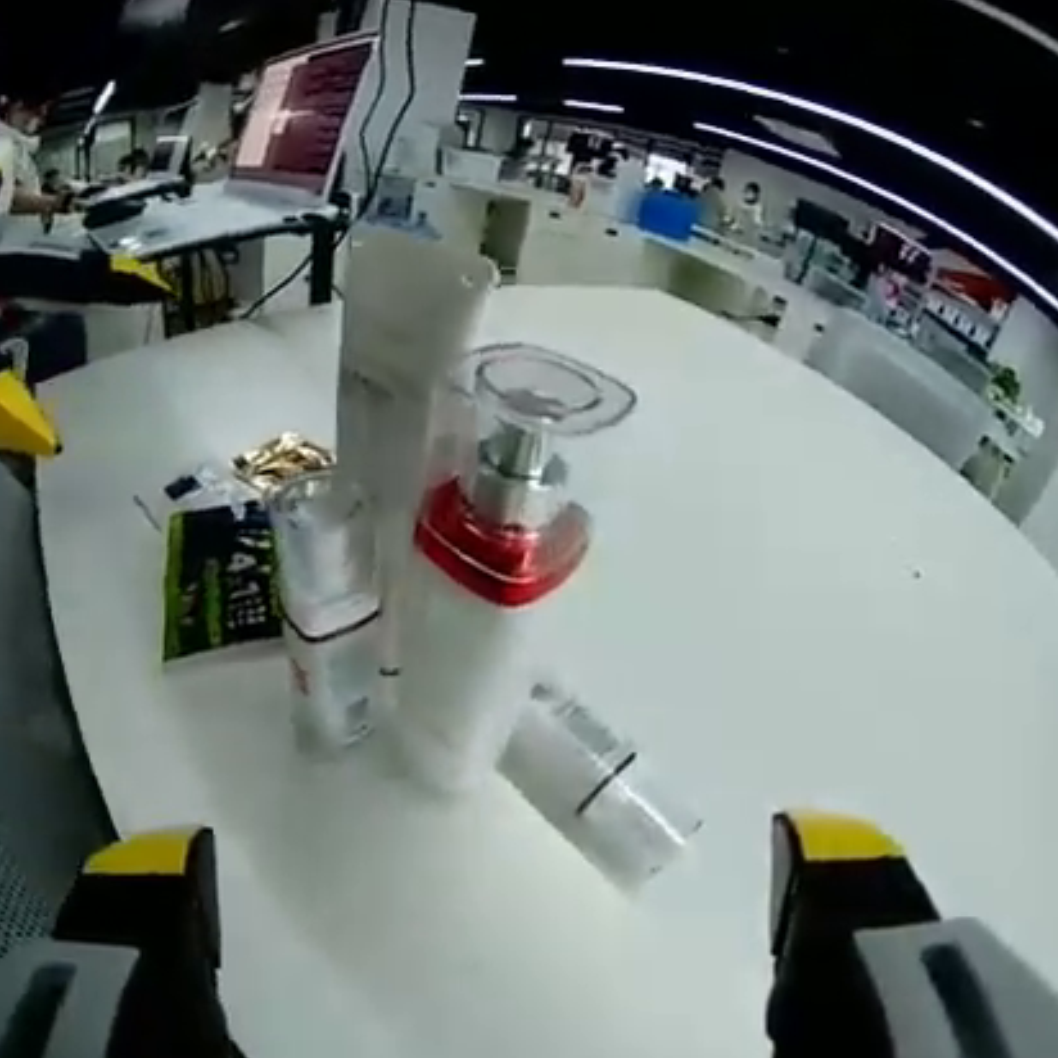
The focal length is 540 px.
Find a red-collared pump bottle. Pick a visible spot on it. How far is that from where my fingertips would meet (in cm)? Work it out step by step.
Where the fingertips would meet: at (540, 808), depth ~ 12.8 cm
Red-collared pump bottle: at (504, 525), depth ~ 12.2 cm
Forward = object depth - fingertip depth = 12.2 - 12.8 = -0.6 cm
Right of the fingertips ~ -0.9 cm
Down from the fingertips ~ -6.9 cm
Distance = sqrt(forward**2 + right**2 + down**2) = sqrt((-0.6)**2 + (-0.9)**2 + (-6.9)**2) = 7.0 cm
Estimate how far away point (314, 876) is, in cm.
17.3
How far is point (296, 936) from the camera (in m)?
0.155
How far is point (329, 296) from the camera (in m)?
0.717
